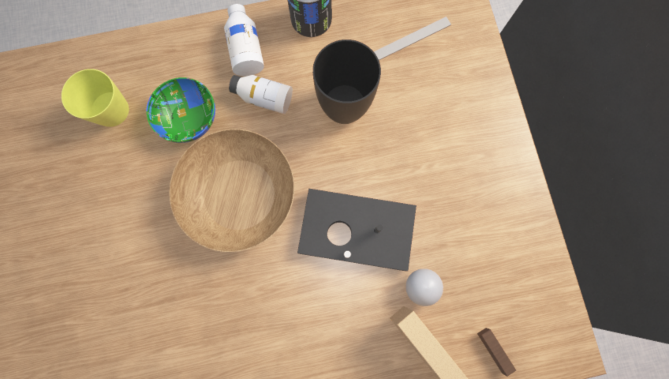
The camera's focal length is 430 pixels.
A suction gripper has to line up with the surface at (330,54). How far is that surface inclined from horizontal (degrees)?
89
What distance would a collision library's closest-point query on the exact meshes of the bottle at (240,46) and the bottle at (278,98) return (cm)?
0.7
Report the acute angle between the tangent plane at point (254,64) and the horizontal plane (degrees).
89
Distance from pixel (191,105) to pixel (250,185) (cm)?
17.9
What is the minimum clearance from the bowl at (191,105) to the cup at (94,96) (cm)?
4.2
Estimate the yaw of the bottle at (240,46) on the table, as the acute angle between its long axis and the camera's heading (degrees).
13
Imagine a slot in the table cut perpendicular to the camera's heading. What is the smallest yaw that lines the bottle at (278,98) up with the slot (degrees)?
18
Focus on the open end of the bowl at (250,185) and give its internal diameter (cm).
19.0
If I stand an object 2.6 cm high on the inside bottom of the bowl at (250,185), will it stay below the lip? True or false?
true
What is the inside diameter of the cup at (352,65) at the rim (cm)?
9.4
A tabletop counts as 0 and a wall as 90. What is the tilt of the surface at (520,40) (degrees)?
90
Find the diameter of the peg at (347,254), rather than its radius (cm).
1.0
